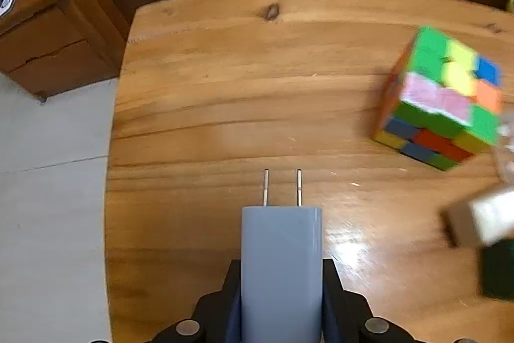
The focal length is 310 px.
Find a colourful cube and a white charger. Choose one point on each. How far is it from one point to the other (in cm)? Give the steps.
Colourful cube: at (440, 97), depth ≈ 12.6 cm
White charger: at (280, 239), depth ≈ 9.4 cm
Offset across the image ≈ 9.6 cm
Depth offset = 12.6 - 9.4 = 3.2 cm
Distance = sqrt(offset across the image^2 + depth offset^2) = sqrt(9.6^2 + 3.2^2) = 10.1 cm
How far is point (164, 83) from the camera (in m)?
0.19
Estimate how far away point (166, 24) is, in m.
0.20
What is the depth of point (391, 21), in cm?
19.9
